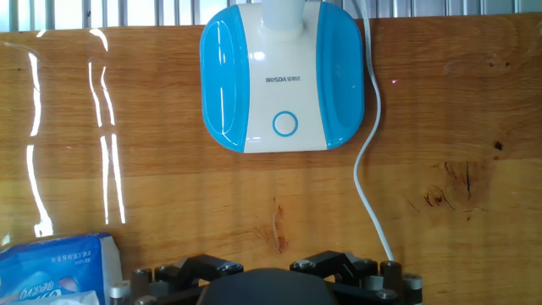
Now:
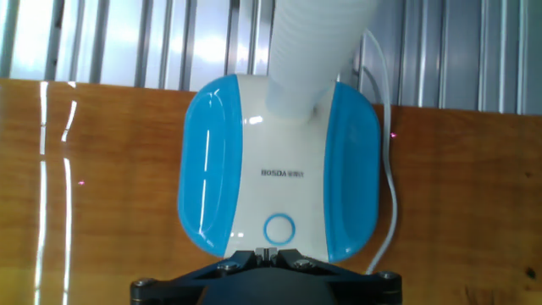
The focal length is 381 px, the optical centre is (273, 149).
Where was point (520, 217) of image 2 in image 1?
[486, 101]
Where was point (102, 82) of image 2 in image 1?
[129, 25]
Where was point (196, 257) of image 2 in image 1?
[222, 158]
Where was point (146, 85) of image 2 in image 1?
[165, 24]
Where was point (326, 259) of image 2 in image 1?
[325, 147]
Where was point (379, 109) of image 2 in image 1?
[360, 22]
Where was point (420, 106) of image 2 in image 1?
[395, 16]
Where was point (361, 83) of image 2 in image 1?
[343, 2]
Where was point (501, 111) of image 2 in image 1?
[465, 14]
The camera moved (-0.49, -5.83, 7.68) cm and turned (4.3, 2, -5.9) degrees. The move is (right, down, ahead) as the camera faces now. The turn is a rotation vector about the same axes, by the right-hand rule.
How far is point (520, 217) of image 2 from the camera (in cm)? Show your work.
Same point in image 1: (486, 101)
Lens distortion: small
With the camera's turn undone = (486, 101) rotated by (-4.3, -2, 5.9) degrees = (470, 151)
Shift in y = 151 - 217 = -66 px
Pixels from centre = 151 - 149 = 2 px
Depth = (focal length * move down - pixels from centre * move ahead) / shift = (381 * (-5.83) - 2 * 7.68) / (-66) = (-2221.23 - 15.36) / (-66) = -2236.59 / (-66) = 33.9 cm
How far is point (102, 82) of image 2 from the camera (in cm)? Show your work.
Same point in image 1: (129, 25)
Lens distortion: small
With the camera's turn undone = (129, 25) rotated by (-4.3, -2, 5.9) degrees = (129, 40)
Shift in y = 40 - 82 = -42 px
Pixels from centre = 40 - 149 = -109 px
Depth = (focal length * move down - pixels from centre * move ahead) / shift = (381 * (-5.83) - (-109) * 7.68) / (-42) = (-2221.23 - (-837.12)) / (-42) = -1384.11 / (-42) = 33.0 cm
